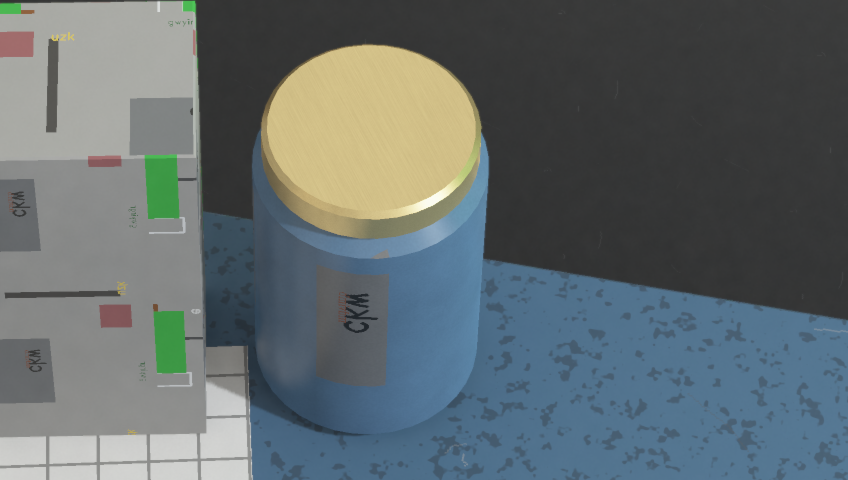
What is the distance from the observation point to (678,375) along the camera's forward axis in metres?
1.366

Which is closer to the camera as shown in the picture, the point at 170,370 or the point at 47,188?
the point at 47,188

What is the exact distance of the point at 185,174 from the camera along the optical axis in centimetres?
121.6

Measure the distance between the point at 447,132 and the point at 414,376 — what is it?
10.3 cm

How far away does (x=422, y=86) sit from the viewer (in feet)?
4.168

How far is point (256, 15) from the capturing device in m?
1.697

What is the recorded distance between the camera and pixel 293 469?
4.389ft

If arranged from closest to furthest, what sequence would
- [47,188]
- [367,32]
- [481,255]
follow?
[47,188] < [481,255] < [367,32]

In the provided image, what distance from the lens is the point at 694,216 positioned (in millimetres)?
1757

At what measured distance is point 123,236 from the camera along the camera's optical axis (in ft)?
4.076

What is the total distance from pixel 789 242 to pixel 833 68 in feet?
0.438

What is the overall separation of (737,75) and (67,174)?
20.62 inches

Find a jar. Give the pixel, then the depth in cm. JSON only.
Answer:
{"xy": [368, 238], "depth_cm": 124.8}

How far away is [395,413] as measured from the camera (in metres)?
1.332

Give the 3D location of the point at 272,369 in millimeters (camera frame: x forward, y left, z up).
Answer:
(1338, 54, -46)

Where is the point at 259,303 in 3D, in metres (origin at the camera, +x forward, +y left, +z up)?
(1.322, 0.058, -0.023)

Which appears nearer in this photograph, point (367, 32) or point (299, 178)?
point (299, 178)

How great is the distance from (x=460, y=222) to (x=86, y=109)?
0.443 feet
